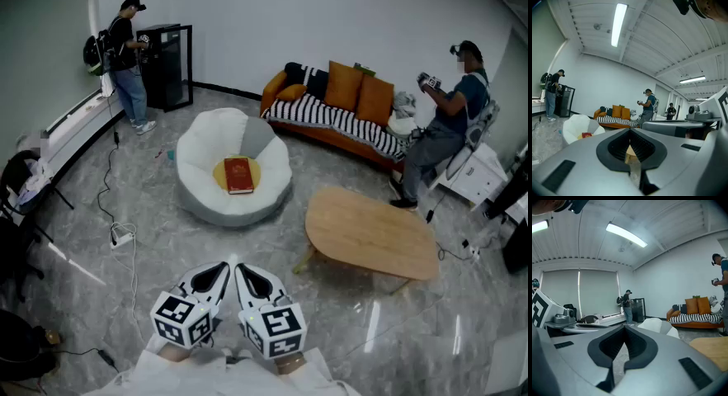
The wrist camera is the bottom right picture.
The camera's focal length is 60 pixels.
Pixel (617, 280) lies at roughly 2.72 metres from the camera.
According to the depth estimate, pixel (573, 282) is 1.58 metres from the camera.
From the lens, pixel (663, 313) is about 2.22 metres away.
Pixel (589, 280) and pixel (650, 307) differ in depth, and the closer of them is pixel (589, 280).
